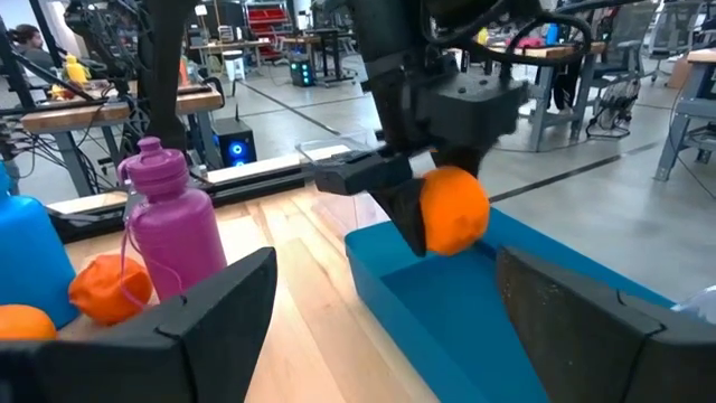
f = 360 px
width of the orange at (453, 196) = 5cm
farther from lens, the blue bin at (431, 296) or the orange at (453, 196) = the blue bin
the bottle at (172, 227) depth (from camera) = 31cm
